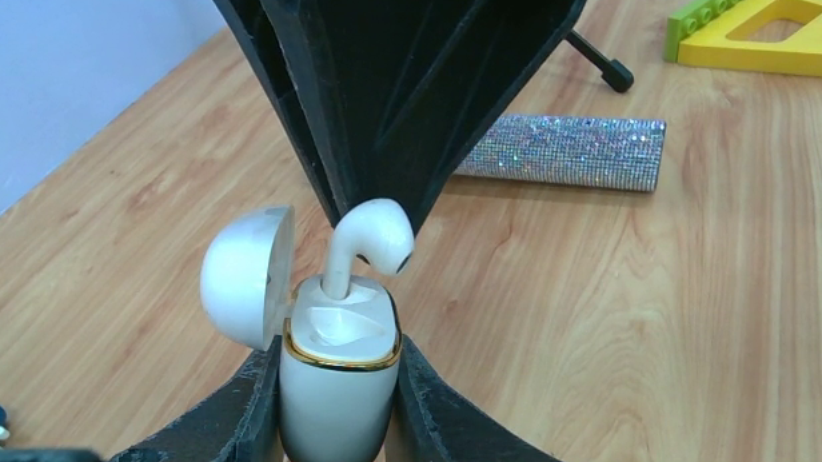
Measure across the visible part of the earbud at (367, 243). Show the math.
Real size ≈ 2.0 cm
Opposite edges: (326, 263), (410, 224)
Size in pixels = sqrt((410 - 326)^2 + (263 - 224)^2) = 93 px
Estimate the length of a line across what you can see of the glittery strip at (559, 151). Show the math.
Real size ≈ 3.8 cm
Opposite edges: (558, 183), (562, 116)
Size in pixels = sqrt((562 - 558)^2 + (183 - 116)^2) = 67 px
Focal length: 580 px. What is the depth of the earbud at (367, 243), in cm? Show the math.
Distance = focal length * real size / size in pixels = 580 * 2.0 / 93 = 12.5 cm
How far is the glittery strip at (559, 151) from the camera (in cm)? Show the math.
Distance = focal length * real size / size in pixels = 580 * 3.8 / 67 = 32.9 cm
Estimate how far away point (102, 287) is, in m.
0.408
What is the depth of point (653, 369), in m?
0.253
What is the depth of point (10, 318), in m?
0.412
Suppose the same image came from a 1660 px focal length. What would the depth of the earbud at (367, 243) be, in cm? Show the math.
Distance = focal length * real size / size in pixels = 1660 * 2.0 / 93 = 35.7 cm
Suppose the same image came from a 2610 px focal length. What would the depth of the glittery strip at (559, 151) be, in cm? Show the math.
Distance = focal length * real size / size in pixels = 2610 * 3.8 / 67 = 148.0 cm
